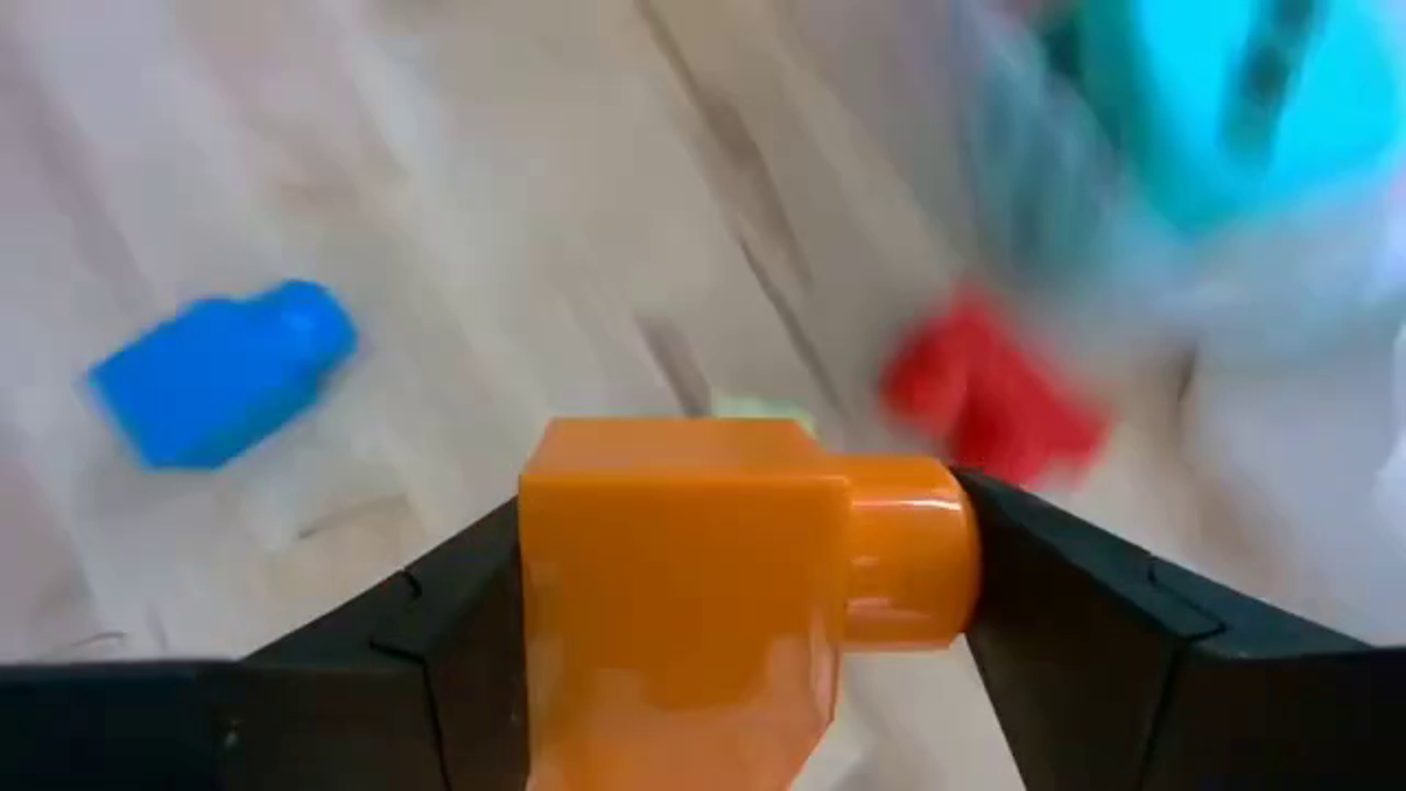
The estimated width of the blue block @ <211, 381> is 4.1 centimetres.
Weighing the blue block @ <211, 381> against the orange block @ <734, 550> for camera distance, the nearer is the orange block.
